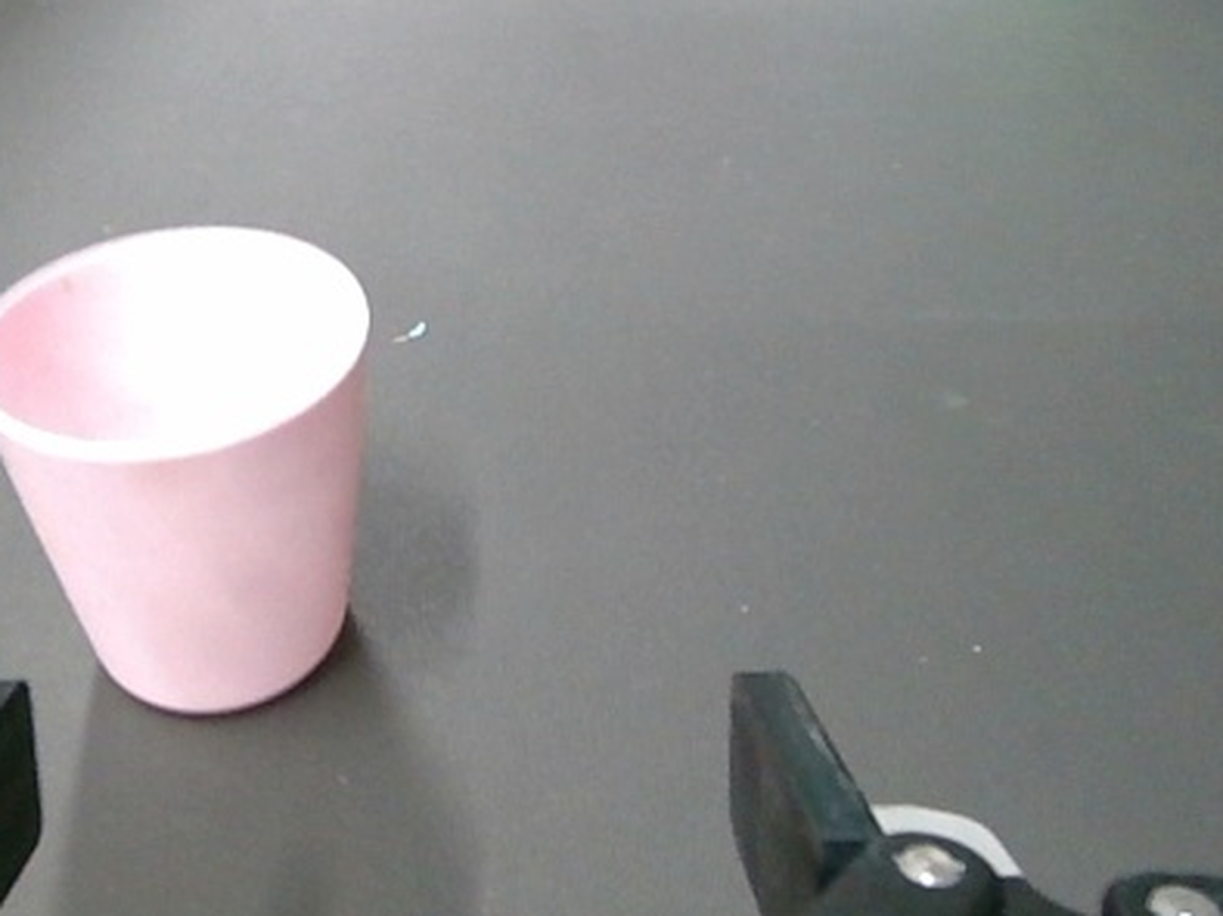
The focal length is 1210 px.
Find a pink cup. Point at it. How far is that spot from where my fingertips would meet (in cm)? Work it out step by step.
Where the fingertips would meet: at (390, 760), depth ≈ 16.4 cm
Pink cup: at (169, 377), depth ≈ 27.1 cm
Forward = object depth - fingertip depth = 27.1 - 16.4 = 10.7 cm
Right of the fingertips ≈ -5.6 cm
Down from the fingertips ≈ -4.6 cm
Distance = sqrt(forward^2 + right^2 + down^2) = sqrt(10.7^2 + (-5.6)^2 + (-4.6)^2) = 12.9 cm
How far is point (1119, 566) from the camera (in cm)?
28.7
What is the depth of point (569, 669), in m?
0.265
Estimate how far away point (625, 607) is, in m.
0.280
